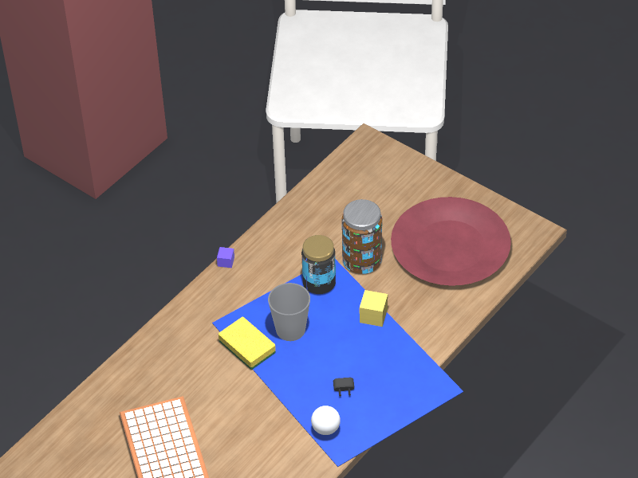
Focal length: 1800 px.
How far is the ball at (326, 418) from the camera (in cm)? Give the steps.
Physical size ≈ 5.5 cm
Endpoints: (315, 430), (335, 410)
Apparent size = √((335 - 315)² + (430 - 410)²) = 28 px
Depth = focal length · physical size / apparent size = 1800 · 5.5 / 28 = 353.6 cm
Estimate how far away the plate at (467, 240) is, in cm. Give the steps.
Physical size ≈ 25.3 cm
Endpoints: (391, 240), (510, 240)
Apparent size = 510 - 391 = 119 px
Depth = focal length · physical size / apparent size = 1800 · 25.3 / 119 = 382.7 cm
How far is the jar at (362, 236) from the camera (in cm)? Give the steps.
Physical size ≈ 16.4 cm
Endpoints: (362, 199), (362, 273)
Apparent size = 273 - 199 = 74 px
Depth = focal length · physical size / apparent size = 1800 · 16.4 / 74 = 398.9 cm
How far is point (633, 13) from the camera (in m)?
5.343
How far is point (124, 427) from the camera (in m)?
3.525
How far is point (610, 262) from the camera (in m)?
4.685
